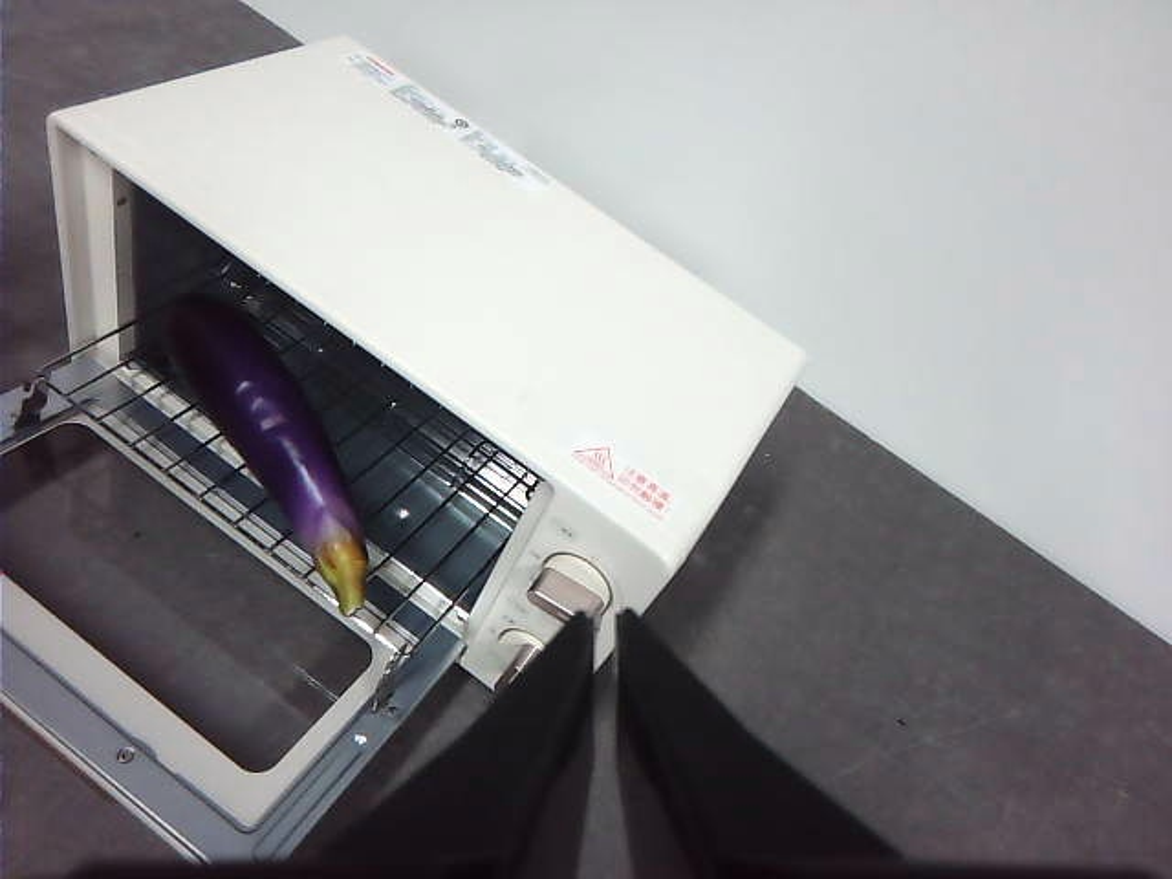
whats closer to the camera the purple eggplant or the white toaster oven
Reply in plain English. Checking the purple eggplant against the white toaster oven, the one with less depth is the white toaster oven.
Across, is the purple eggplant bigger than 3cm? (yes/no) yes
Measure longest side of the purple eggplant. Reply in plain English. In real life, the purple eggplant is about 17.5cm long.
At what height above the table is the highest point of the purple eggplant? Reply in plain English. The top of the purple eggplant is 12.7cm above the table.
